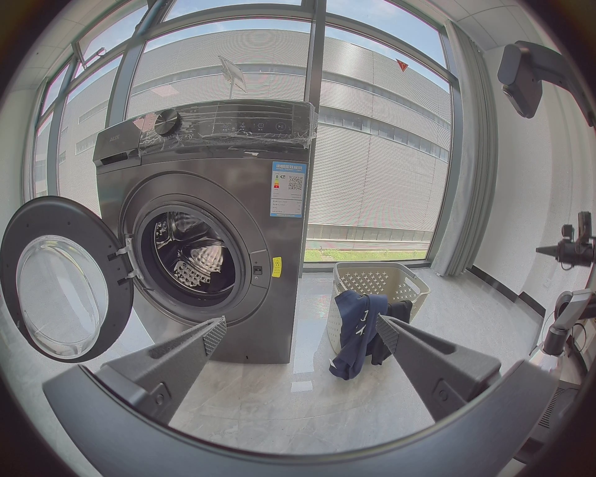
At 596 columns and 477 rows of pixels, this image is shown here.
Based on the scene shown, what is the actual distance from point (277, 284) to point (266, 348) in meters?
0.289

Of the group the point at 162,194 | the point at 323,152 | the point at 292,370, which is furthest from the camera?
the point at 323,152

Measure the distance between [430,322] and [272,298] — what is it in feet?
3.303

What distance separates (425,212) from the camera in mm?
1296

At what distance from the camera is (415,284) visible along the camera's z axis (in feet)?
1.976

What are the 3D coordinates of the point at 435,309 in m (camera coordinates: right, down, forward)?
(0.946, 0.492, 0.839)

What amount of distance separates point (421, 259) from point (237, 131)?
196.2cm

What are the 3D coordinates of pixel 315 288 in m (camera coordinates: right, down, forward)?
(0.119, 0.340, 1.059)

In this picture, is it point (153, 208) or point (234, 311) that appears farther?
point (234, 311)

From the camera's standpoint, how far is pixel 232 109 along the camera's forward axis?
24.4 cm

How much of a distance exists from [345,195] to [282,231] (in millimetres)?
931

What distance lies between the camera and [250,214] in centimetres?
32.6

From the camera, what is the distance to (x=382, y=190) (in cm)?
116.1

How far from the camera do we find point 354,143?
100.3 centimetres

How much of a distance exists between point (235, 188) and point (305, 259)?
102.7cm

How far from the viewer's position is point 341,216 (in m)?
1.195

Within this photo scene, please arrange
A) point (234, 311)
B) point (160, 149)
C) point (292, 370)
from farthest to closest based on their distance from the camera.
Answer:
point (292, 370) → point (234, 311) → point (160, 149)

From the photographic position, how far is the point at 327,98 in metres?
0.850

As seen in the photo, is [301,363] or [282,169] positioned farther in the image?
[301,363]

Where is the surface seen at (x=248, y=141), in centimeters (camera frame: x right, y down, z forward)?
(-9.1, -18.1, 26.6)

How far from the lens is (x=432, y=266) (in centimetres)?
131.7

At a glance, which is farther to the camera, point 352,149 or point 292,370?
point 352,149

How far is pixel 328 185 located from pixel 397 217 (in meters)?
0.709
